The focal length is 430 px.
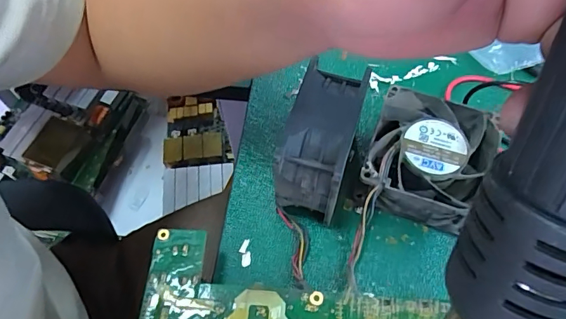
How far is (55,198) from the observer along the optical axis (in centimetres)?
47.8

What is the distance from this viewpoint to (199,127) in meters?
1.001

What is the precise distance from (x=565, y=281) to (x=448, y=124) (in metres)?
0.212

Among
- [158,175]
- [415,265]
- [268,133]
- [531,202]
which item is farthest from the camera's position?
[158,175]

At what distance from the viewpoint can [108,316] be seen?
44.3 cm

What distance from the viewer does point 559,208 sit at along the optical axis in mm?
85

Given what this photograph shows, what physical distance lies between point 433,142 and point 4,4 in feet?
0.864

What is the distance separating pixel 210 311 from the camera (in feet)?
0.790

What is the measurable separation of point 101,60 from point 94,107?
0.639 meters

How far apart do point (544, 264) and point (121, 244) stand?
18.53 inches

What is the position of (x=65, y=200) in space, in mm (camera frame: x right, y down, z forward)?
(-242, 46, 481)

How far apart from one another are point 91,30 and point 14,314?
0.645 feet

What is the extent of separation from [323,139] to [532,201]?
0.159 m

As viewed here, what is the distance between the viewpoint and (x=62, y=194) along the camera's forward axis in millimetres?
480

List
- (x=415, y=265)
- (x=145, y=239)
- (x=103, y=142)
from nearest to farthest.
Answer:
(x=415, y=265) < (x=145, y=239) < (x=103, y=142)

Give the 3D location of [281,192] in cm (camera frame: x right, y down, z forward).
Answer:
(-0.1, 2.0, 26.6)

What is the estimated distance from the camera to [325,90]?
0.255 meters

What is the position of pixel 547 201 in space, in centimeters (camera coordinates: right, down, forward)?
(5.3, 0.8, 8.6)

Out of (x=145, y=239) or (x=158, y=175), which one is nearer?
(x=145, y=239)

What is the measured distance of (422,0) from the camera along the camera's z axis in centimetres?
9.3

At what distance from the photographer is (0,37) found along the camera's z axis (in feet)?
0.762

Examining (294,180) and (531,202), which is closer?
(531,202)

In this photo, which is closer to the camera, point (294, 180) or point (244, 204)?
point (294, 180)
